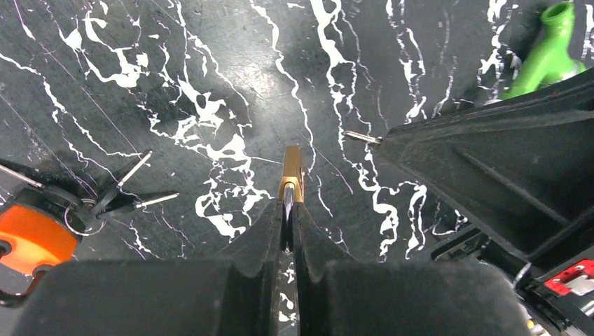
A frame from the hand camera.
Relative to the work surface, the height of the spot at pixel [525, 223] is 15 centimetres.
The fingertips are 9 centimetres off the work surface.
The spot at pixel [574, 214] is 16 centimetres above the work surface.
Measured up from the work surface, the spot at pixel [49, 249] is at 4 centimetres.
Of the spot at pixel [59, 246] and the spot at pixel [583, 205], the spot at pixel [583, 205] is higher.
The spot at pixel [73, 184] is 0 centimetres above the work surface.
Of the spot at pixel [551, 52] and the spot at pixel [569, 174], the spot at pixel [569, 174] is higher.
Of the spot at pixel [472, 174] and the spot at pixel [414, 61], the spot at pixel [414, 61] is lower.
